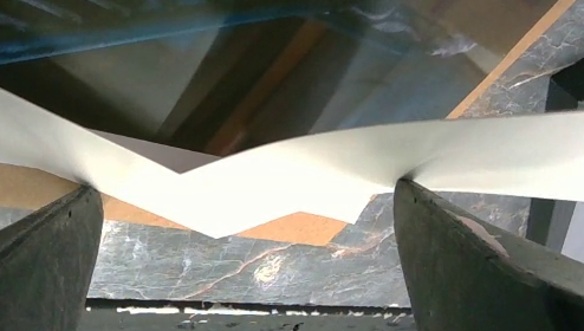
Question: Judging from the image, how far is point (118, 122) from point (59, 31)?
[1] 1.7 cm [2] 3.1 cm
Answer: [2] 3.1 cm

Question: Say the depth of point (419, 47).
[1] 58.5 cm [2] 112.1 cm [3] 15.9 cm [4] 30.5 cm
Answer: [3] 15.9 cm

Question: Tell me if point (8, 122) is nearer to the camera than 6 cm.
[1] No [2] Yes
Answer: [1] No

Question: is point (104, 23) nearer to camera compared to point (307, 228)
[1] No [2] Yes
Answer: [2] Yes

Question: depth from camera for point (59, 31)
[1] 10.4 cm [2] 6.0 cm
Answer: [1] 10.4 cm

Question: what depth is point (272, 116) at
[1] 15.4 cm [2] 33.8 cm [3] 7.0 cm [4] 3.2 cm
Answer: [1] 15.4 cm

